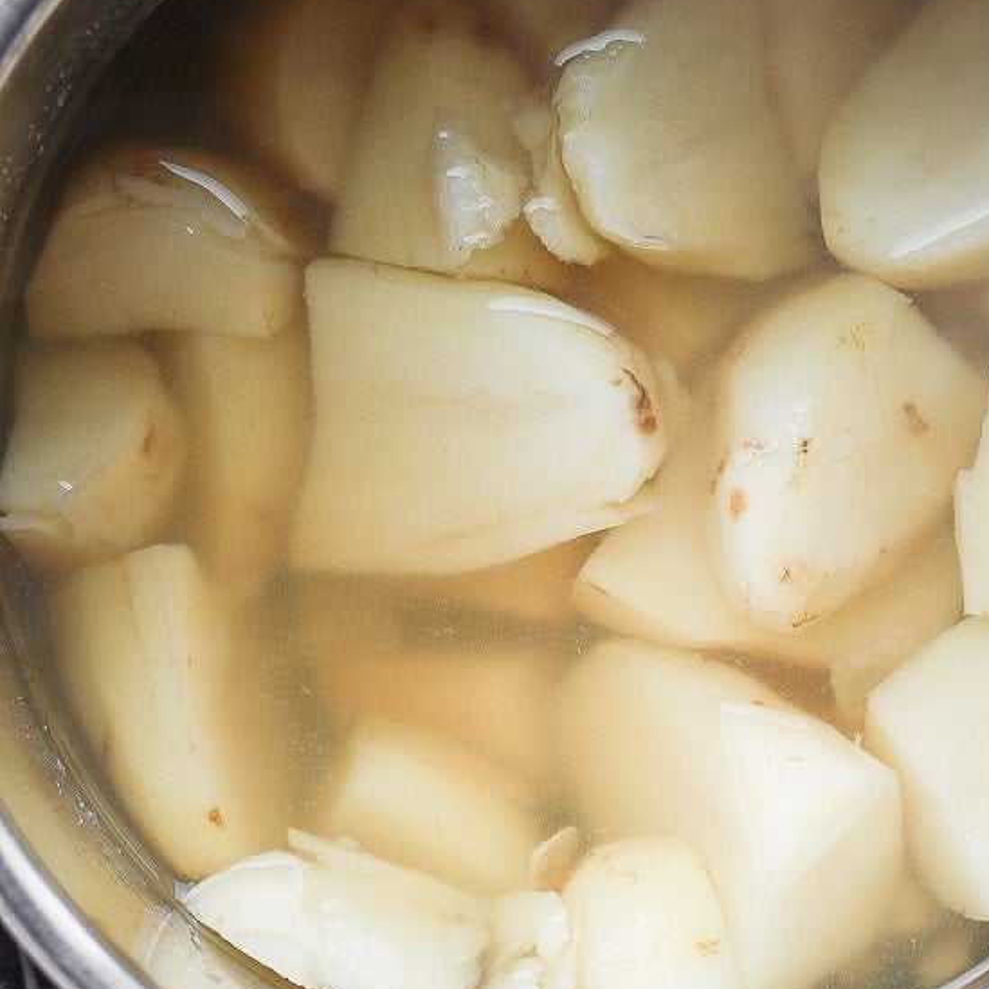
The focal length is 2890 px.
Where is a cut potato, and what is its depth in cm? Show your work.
Pixel: (710, 615)
Opposite edges: (593, 550), (943, 629)
Apparent size = √((943 − 593)² + (629 − 550)²) = 359 px
Real size ≈ 6.5 cm
Depth = focal length × real size / apparent size = 2890 × 6.5 / 359 = 52.3 cm
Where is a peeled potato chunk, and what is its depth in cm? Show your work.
Pixel: (737, 804)
Opposite edges: (586, 656), (871, 934)
Apparent size = √((871 − 586)² + (934 − 656)²) = 398 px
Real size ≈ 7.2 cm
Depth = focal length × real size / apparent size = 2890 × 7.2 / 398 = 52.3 cm
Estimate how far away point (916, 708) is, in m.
0.520
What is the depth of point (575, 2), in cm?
51.6
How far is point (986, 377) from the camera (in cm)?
51.9
